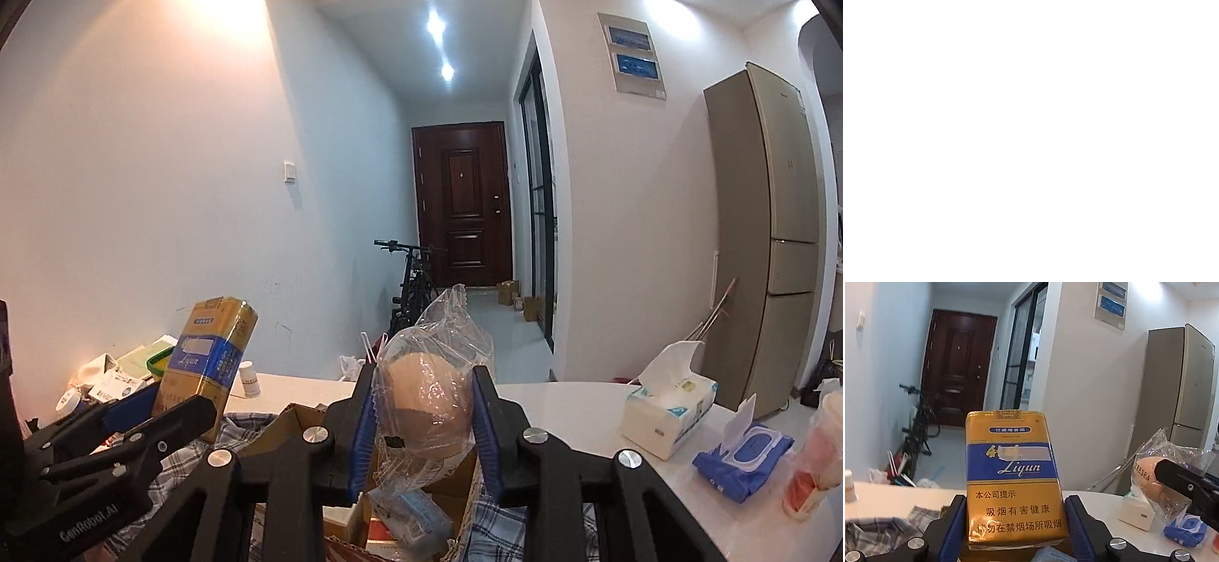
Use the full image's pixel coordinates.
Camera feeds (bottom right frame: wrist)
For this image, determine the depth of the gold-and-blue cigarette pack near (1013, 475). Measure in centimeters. Approximately 12.2 cm.
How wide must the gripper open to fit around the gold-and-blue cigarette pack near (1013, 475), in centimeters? Best guess: 5.0 cm.
